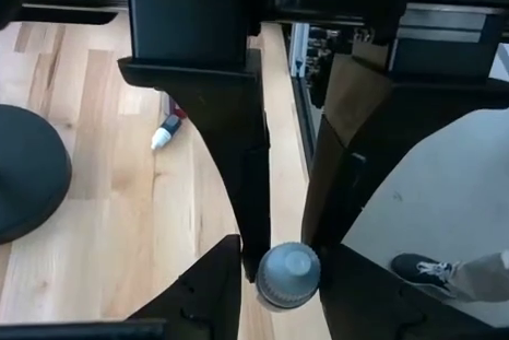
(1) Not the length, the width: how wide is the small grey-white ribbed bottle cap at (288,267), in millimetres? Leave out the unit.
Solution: 16
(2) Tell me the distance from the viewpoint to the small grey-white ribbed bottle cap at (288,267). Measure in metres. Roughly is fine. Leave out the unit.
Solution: 0.09
